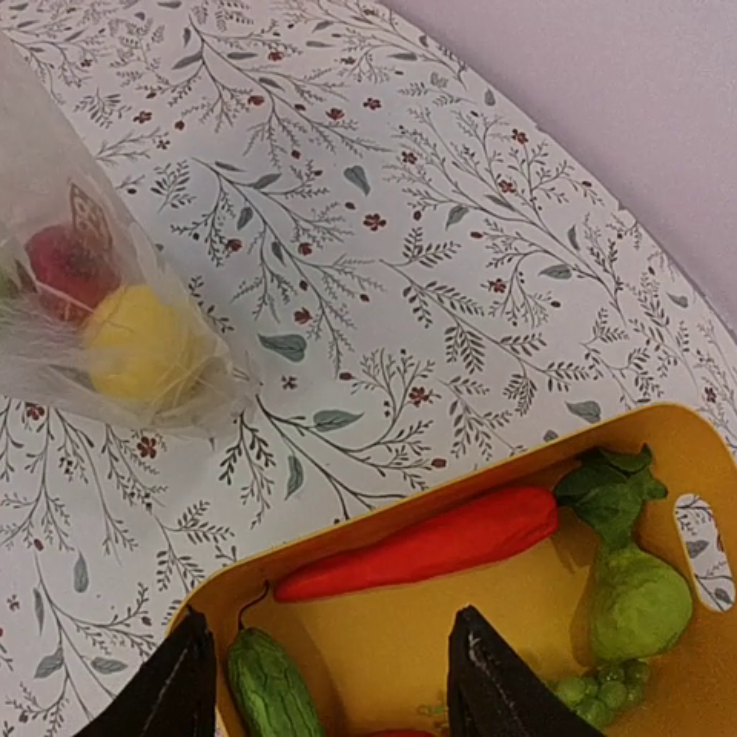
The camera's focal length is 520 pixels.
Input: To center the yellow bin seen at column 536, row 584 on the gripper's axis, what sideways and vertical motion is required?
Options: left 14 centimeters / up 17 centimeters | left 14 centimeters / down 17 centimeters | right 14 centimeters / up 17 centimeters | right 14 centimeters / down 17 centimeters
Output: right 14 centimeters / down 17 centimeters
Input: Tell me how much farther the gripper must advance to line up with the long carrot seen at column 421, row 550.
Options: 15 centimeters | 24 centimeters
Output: 15 centimeters
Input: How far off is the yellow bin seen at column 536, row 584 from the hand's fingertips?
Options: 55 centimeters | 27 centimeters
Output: 27 centimeters
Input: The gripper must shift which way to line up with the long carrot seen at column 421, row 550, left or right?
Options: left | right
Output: right
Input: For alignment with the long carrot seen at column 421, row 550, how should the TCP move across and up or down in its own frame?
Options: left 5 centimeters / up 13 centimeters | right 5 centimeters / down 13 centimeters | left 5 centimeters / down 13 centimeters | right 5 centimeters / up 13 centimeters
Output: right 5 centimeters / down 13 centimeters
